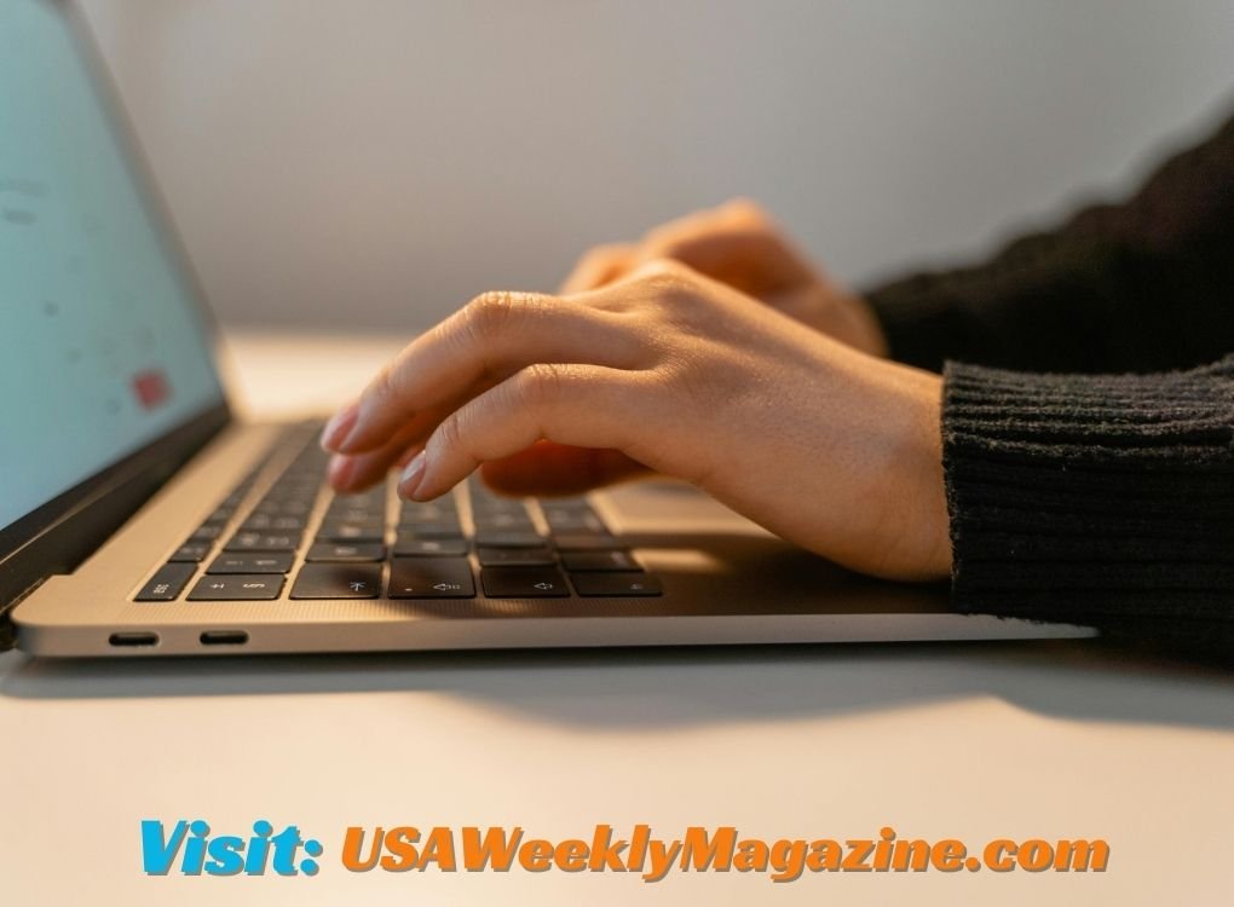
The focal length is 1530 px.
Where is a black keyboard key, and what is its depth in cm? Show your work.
Position in the image: (237, 588)
Endpoints: (189, 593), (282, 585)
Apparent span = √((282 − 189)² + (593 − 585)²) = 93 px
Actual span ≈ 1.8 cm
Distance from the camera = focal length × actual span / apparent span = 1530 × 1.8 / 93 = 29.6 cm
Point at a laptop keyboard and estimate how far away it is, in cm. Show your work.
Position in the image: (393, 546)
Endpoints: (176, 549), (634, 556)
Apparent span = √((634 − 176)² + (556 − 549)²) = 458 px
Actual span ≈ 9.9 cm
Distance from the camera = focal length × actual span / apparent span = 1530 × 9.9 / 458 = 33.1 cm
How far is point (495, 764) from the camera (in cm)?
25.9
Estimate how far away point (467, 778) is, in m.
0.26
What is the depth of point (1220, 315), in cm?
49.4
